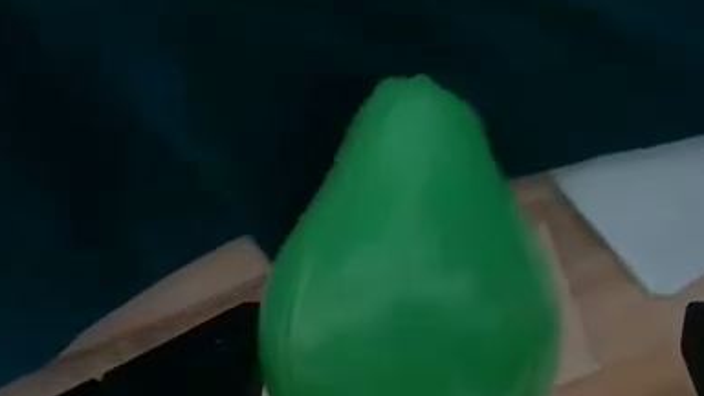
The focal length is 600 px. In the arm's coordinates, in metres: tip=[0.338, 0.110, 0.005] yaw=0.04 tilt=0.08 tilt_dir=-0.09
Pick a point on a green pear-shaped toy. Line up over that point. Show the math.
Green pear-shaped toy: pixel (407, 329)
Spot straight below the gripper: (480, 336)
Gap right in the picture ≈ -0.015 m
Gap up in the picture ≈ 0.013 m
Picture right, in the arm's axes = (cos(yaw), sin(yaw)) = (cos(0.04), sin(0.04)) = (0.999, 0.040)
Picture up, in the arm's axes = (-sin(yaw), cos(yaw)) = (-0.040, 0.999)
Move = gap right × picture right + gap up × picture up = -0.015 × (0.999, 0.040) + 0.013 × (-0.040, 0.999) = (-0.016, 0.012) m
Target = tip + move = (0.338, 0.110) + (-0.016, 0.012) = (0.322, 0.122) m
Distance to move = √((-0.016)² + 0.012²) = 0.02000 m
Lined up to begin with (within 0.02 m)? 0.02000 ≥ 0.02, so no
